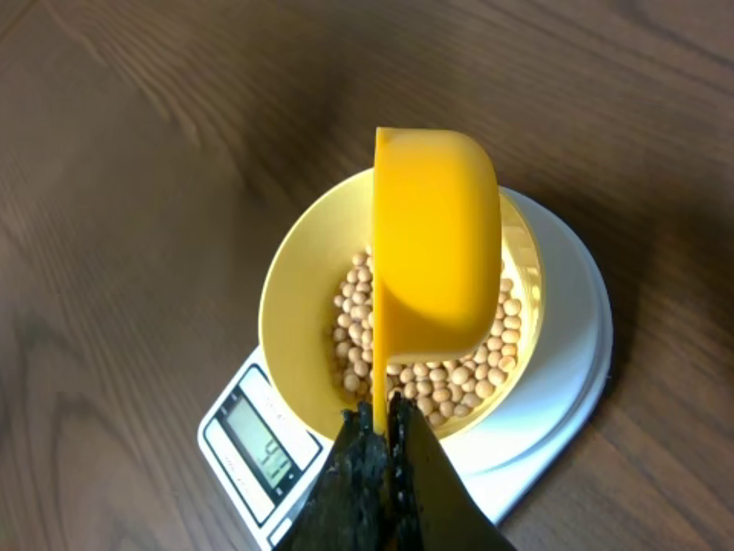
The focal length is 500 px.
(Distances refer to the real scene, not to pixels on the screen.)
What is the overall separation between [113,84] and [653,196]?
0.515 meters

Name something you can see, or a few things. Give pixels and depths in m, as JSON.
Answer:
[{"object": "beans", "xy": [451, 389], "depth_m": 0.206}, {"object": "stiff yellow plastic scoop", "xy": [438, 230], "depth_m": 0.101}, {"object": "bowl", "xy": [286, 312], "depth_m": 0.225}, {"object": "glossy white scale", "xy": [577, 360], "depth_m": 0.200}]

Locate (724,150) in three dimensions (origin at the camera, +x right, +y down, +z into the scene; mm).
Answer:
(177, -62, 242)

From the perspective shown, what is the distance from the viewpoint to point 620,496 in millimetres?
210

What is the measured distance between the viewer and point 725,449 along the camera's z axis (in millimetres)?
201

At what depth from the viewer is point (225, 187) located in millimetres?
386

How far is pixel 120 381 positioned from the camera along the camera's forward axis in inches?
14.08

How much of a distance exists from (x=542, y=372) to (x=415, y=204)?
129 mm

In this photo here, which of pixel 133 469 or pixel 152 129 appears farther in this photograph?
pixel 152 129

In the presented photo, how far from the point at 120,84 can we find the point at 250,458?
1.397 feet

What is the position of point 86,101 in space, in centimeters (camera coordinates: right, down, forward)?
(-30.0, -18.6, 52.7)

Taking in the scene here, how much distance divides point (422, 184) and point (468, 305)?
27 mm

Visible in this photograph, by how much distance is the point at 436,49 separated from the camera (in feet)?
1.137

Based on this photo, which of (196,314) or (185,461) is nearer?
(185,461)

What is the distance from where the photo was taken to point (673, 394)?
21.5cm

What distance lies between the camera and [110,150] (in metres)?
0.473

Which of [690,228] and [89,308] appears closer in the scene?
[690,228]

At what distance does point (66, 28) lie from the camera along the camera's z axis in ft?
2.026
